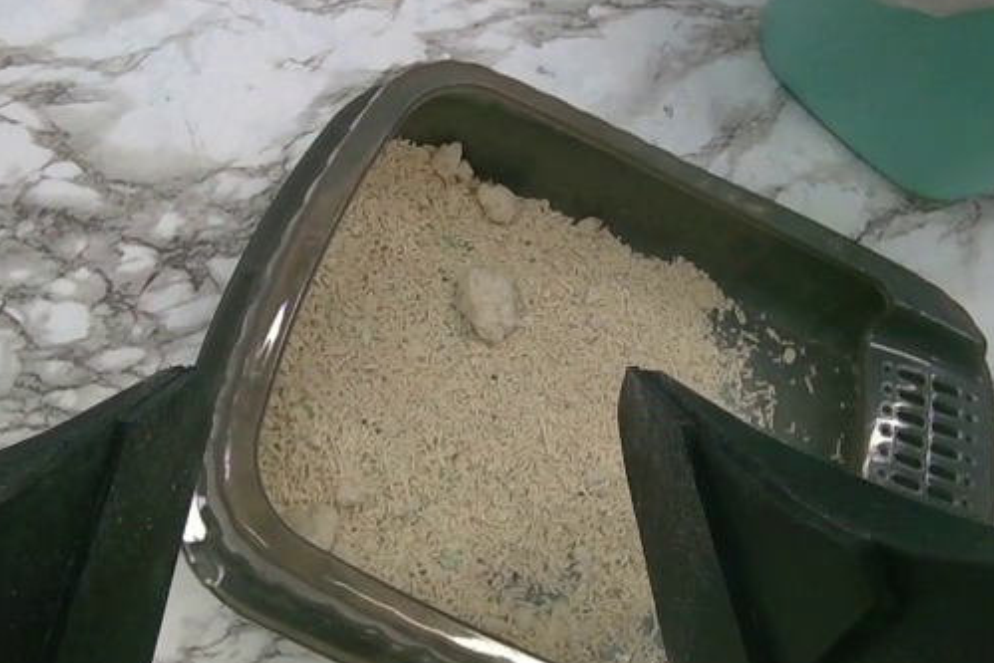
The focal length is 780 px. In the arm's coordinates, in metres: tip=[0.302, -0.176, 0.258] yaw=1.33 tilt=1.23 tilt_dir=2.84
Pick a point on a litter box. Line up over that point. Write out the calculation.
Litter box: at (885, 393)
Going straight down, the gripper lands at: (344, 493)
Error right in the image ≈ 0.246 m
Error up in the image ≈ 0.046 m
Image right, in the arm's axes = (cos(yaw), sin(yaw)) = (cos(1.33), sin(1.33)) = (0.238, 0.971)
Image up, in the arm's axes = (-sin(yaw), cos(yaw)) = (-0.971, 0.238)
Move = error right · image right + error up · image up = 0.246 · (0.238, 0.971) + 0.046 · (-0.971, 0.238) = (0.014, 0.250) m
New position = tip + move = (0.302, -0.176) + (0.014, 0.250) = (0.316, 0.074) m
Distance to move = √(0.014² + 0.250²) = 0.250 m
Lined up before moving (within 0.02 m)? 0.250 ≥ 0.02, so no
